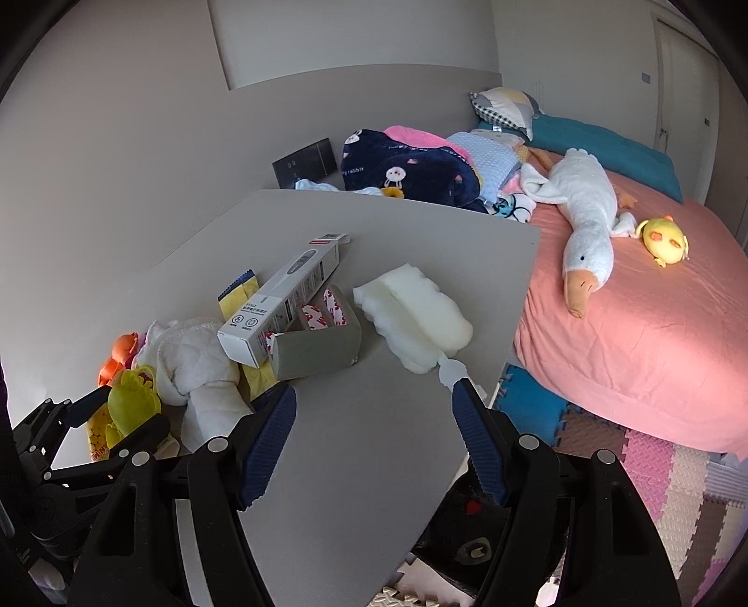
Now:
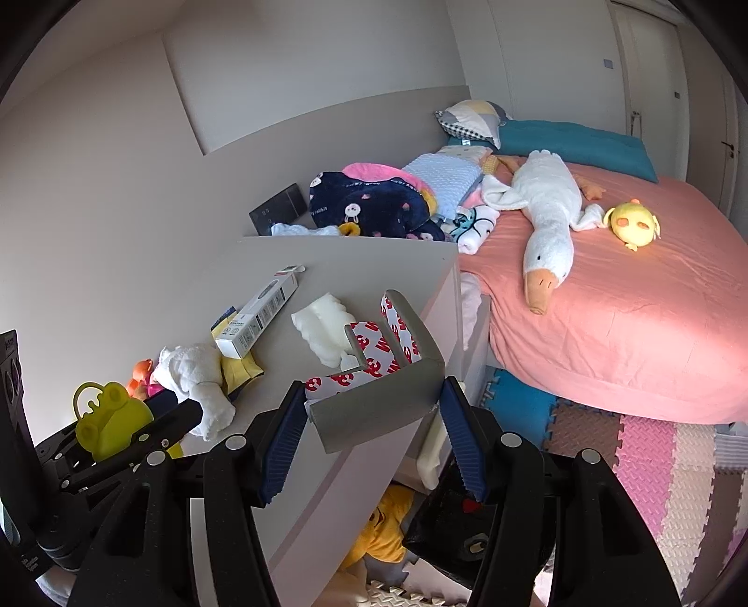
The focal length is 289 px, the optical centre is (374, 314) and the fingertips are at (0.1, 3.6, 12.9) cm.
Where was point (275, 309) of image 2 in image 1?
[310, 292]
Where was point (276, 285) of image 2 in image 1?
[315, 258]
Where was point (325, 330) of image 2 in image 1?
[412, 318]
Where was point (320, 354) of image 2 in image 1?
[405, 354]
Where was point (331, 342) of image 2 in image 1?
[424, 338]
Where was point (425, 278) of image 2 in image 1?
[516, 262]
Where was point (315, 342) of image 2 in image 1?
[399, 334]
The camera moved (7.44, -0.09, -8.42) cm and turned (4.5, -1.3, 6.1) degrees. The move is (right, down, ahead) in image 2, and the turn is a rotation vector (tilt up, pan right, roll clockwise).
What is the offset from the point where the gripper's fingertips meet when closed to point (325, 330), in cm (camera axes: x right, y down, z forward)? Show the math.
In image 1: (412, 318)
Lens distortion: small
With the camera's turn undone = (412, 318) rotated by (-4.5, 1.3, -6.1) degrees = (420, 336)
Disparity in x = 420 - 325 = 95 px
Pixels from centre = 420 - 374 = 46 px
Depth = (focal length × move right - pixels from centre × move ahead) / disparity = (289 × 7.44 - 46 × (-8.42)) / 95 = (2150.16 - (-387.32)) / 95 = 2537.48 / 95 = 26.7 cm
Right of the camera = (x - centre x) × depth / focal length = (325 - 374) × 26.7 / 289 = -4.5 cm
Down from the camera = (y - centre y) × depth / focal length = (330 - 314) × 26.7 / 289 = 1.5 cm
Offset = (right, down, depth) - fingertips = (-4.5, 1.5, 26.7) - (0.1, 3.6, 12.9) = (-4.6, -2.1, 13.8) cm
If I closed now, would that point be between the fingertips? no
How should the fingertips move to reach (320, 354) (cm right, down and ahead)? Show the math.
In image 1: (405, 354)
Lens distortion: small
With the camera's turn undone = (405, 354) rotated by (-4.5, 1.3, -6.1) degrees = (417, 374)
Disparity in x = 417 - 320 = 97 px
Pixels from centre = 417 - 374 = 43 px
Depth = (focal length × move right - pixels from centre × move ahead) / disparity = (289 × 7.44 - 43 × (-8.42)) / 97 = (2150.16 - (-362.06)) / 97 = 2512.22 / 97 = 25.9 cm
Right of the camera ≈ -5.0 cm
Down from the camera ≈ 3.7 cm
Offset = (right, down, depth) - fingertips = (-5.0, 3.7, 25.9) - (0.1, 3.6, 12.9) = (-5.1, 0.1, 13.0) cm
If I closed now, would that point be between the fingertips? no
